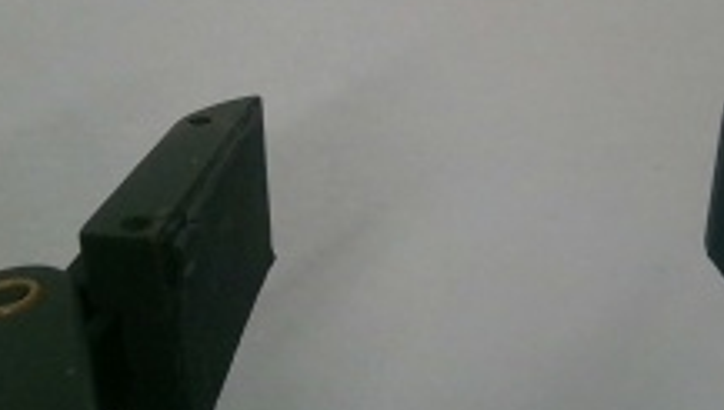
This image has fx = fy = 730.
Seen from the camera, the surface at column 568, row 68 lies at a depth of eight inches.
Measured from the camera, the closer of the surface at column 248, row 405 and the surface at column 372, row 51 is the surface at column 248, row 405.
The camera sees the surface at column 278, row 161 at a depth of six inches.
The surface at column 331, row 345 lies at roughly six inches from the camera.
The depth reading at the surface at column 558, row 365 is seven inches.
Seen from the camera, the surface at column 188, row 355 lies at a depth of three inches.
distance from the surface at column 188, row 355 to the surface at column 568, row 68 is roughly six inches
